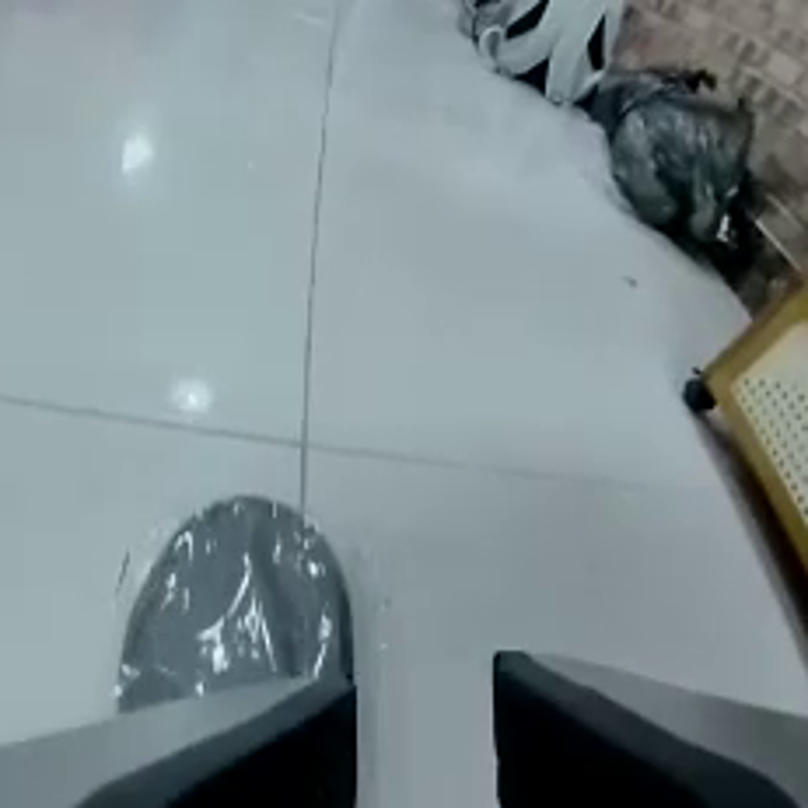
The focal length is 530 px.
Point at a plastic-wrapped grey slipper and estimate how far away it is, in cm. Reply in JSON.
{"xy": [243, 603], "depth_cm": 23.2}
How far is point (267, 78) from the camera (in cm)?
72.2
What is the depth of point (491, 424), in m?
0.422
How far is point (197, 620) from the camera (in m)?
0.221
